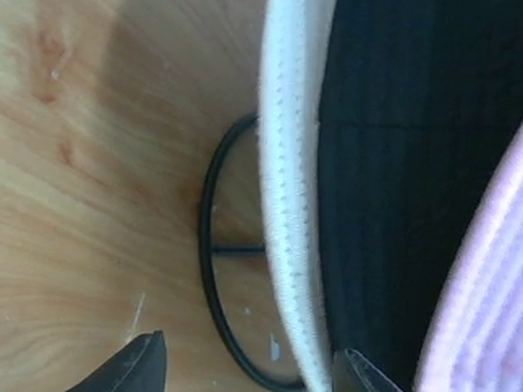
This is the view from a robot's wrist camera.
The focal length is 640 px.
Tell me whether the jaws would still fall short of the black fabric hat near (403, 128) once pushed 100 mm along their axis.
No.

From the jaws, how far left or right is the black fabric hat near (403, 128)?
Right: 40 mm.

